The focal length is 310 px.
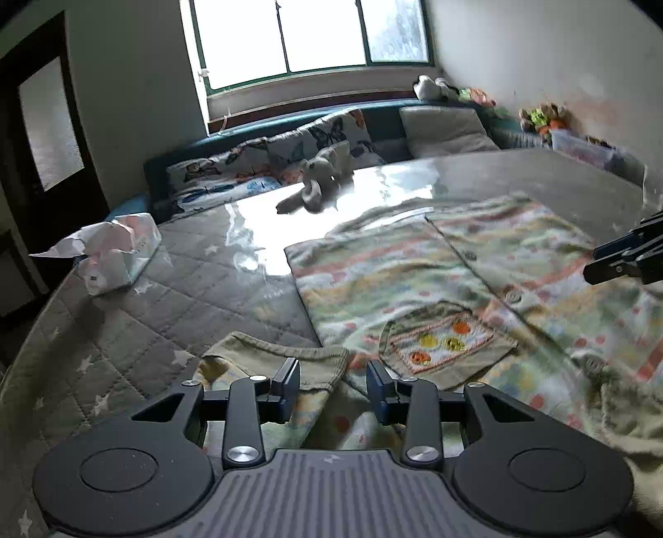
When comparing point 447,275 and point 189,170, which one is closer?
point 447,275

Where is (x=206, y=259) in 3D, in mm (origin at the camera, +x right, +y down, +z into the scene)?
(-153, -38, 348)

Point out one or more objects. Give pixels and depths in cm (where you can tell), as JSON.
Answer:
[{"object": "plush rabbit", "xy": [319, 186]}, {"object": "quilted mattress", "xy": [174, 285], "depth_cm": 31.2}]

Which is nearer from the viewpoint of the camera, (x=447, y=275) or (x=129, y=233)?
(x=447, y=275)

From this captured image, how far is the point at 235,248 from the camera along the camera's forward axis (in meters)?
0.357

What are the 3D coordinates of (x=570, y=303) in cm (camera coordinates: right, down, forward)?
(19.6, 1.0, 19.9)

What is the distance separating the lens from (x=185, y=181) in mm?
1447

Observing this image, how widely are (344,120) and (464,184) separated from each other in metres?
1.385

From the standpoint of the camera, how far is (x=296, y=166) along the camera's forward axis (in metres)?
1.531

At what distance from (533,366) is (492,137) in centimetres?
221.9

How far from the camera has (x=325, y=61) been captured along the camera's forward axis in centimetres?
207.2

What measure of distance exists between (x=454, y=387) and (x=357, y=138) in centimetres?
171.8

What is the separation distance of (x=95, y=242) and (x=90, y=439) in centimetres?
35.5

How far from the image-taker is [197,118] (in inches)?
58.26

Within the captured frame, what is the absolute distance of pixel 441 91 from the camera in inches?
66.91

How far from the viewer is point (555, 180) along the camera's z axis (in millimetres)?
431

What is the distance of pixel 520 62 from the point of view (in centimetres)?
137.4

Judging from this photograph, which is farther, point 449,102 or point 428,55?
point 428,55
